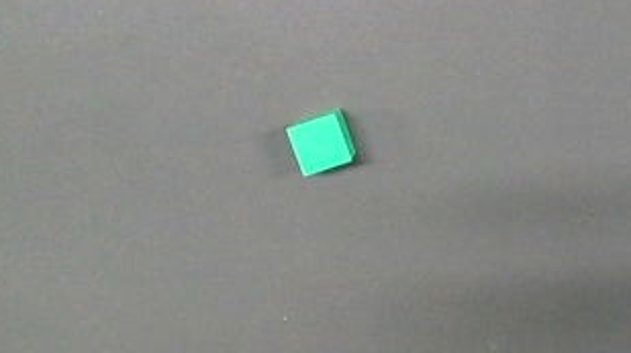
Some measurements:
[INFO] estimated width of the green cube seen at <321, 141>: 4.1cm.
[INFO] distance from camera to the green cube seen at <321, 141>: 55.4cm.
